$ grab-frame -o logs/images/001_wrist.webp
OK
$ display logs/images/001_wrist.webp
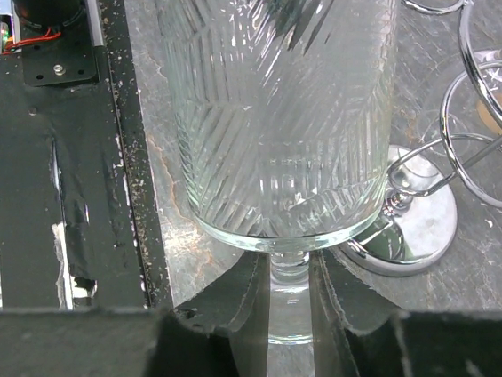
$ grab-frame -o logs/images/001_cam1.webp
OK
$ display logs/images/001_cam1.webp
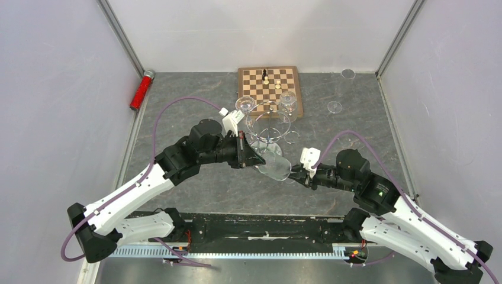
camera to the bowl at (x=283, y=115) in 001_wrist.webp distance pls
Approximately 8.8 cm.
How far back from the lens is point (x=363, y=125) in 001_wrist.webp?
Approximately 9.0 cm.
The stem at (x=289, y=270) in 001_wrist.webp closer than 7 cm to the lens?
No.
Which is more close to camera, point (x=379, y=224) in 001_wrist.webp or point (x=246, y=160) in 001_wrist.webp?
Point (x=246, y=160) in 001_wrist.webp.
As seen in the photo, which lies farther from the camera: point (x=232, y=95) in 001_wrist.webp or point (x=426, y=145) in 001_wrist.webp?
Point (x=426, y=145) in 001_wrist.webp.
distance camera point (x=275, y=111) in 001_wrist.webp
Approximately 8.8 cm.
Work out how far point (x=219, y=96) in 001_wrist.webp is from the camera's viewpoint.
Approximately 9.1 cm.
